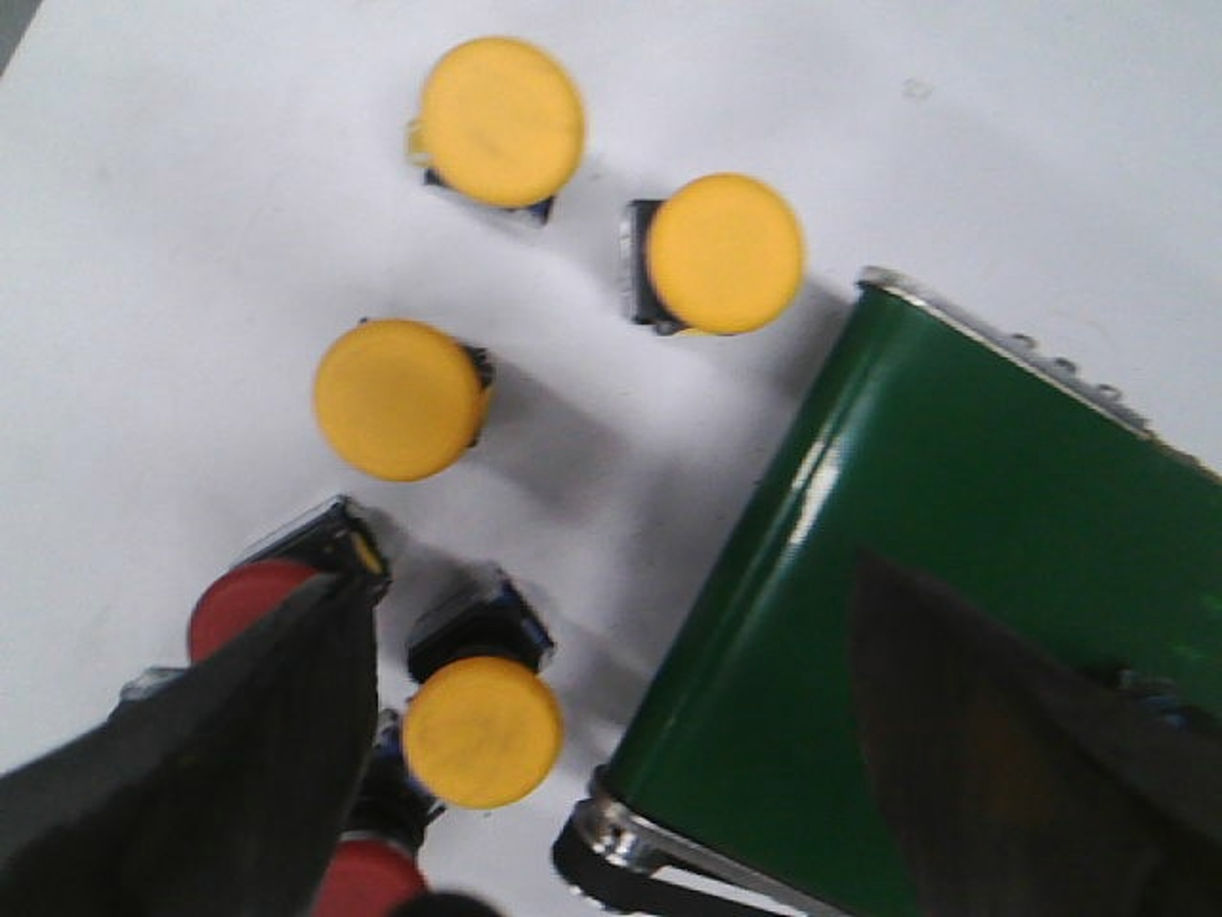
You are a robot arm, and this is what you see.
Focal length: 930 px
If the image is covered over from the bottom upward, is the yellow button seen at (722, 243) hidden before the red button seen at (256, 587)?
a. no b. yes
a
Tearing strips off a print of this image starting at its bottom, which of the yellow button seen at (722, 243) or the red button seen at (256, 587) is torn away first?
a. the red button b. the yellow button
a
Filling the blank in 'the red button seen at (256, 587) is to the ___ of the yellow button seen at (722, 243)', which word makes it false, left or right?
a. right b. left
a
Reading this photo left to right like a line of text, which comes first, the yellow button seen at (722, 243) or the red button seen at (256, 587)?
a. the red button b. the yellow button
a
